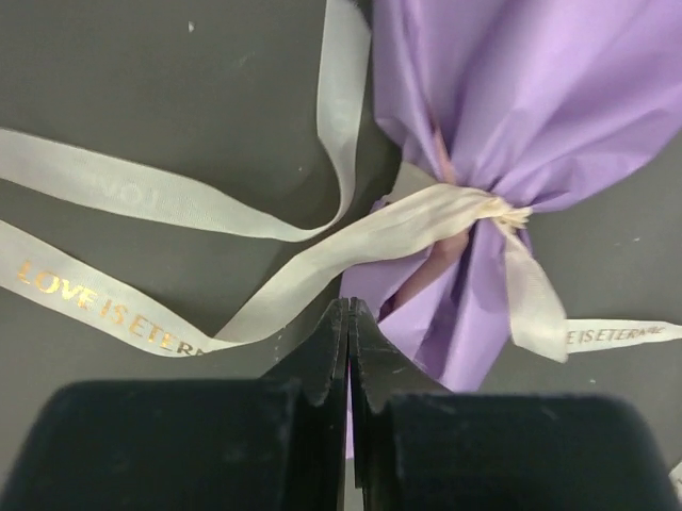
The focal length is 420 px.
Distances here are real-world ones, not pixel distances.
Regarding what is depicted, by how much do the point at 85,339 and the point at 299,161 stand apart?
0.137m

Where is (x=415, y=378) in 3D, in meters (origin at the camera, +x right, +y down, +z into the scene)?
(0.014, 0.024, 0.082)

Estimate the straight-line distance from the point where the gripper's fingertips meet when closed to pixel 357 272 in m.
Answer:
0.058

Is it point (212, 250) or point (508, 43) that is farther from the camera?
point (212, 250)

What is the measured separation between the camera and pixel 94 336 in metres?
0.201

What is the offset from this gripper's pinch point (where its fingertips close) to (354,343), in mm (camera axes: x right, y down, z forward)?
(1, 2, -47)

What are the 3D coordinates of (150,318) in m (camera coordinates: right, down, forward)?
(-0.097, 0.031, 0.205)

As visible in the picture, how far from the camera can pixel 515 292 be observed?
19.6cm

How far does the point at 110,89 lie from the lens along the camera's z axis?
0.616 ft

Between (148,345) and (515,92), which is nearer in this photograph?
(515,92)

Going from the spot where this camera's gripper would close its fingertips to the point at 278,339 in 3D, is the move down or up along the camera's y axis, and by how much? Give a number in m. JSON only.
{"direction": "down", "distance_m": 0.026}

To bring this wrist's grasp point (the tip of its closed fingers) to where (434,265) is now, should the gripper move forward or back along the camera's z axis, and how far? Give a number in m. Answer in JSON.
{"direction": "forward", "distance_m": 0.035}

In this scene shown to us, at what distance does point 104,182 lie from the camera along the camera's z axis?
191 mm

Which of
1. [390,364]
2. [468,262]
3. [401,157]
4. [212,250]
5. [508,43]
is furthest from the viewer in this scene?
[401,157]

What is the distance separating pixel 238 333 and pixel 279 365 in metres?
0.136

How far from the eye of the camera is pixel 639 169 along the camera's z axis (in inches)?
11.10

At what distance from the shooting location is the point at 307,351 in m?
0.096

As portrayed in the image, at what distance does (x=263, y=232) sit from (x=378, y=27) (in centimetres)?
11.5

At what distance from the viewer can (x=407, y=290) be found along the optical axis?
0.185 meters

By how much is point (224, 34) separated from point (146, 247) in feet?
0.358

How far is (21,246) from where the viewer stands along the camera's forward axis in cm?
18.6

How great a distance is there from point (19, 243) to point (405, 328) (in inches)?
6.99

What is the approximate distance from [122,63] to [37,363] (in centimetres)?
14.6

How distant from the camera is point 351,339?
4.19 inches

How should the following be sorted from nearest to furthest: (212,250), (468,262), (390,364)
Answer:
(390,364) → (468,262) → (212,250)

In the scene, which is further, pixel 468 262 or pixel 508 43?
pixel 468 262

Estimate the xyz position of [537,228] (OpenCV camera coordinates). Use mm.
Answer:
(122, -18, 265)
